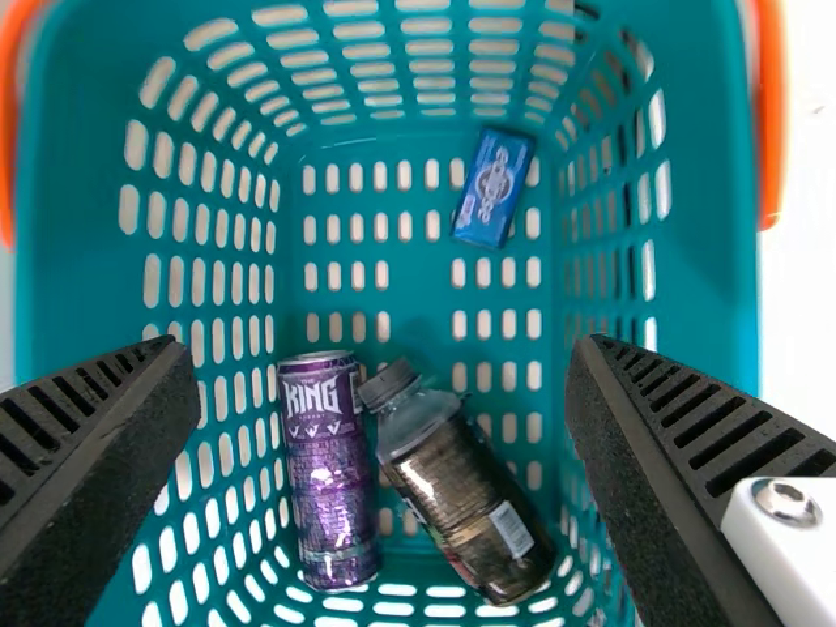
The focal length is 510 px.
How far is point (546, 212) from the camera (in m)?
0.366
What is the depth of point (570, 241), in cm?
32.8
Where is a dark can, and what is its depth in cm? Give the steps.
Position in the image: (329, 463)
Edge pixels: (315, 353), (345, 589)
Size in pixels = √((345 - 315)² + (589 - 353)²) = 238 px
Physical size ≈ 15.3 cm
Depth = focal length · physical size / size in pixels = 510 · 15.3 / 238 = 32.8 cm
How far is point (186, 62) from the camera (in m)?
0.247
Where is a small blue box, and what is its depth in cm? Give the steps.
Position in the image: (500, 163)
Edge pixels: (475, 244), (511, 133)
Size in pixels = √((511 - 475)² + (244 - 133)²) = 117 px
Physical size ≈ 8.0 cm
Depth = focal length · physical size / size in pixels = 510 · 8.0 / 117 = 34.9 cm
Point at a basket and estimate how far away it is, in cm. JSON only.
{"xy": [239, 182], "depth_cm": 31.9}
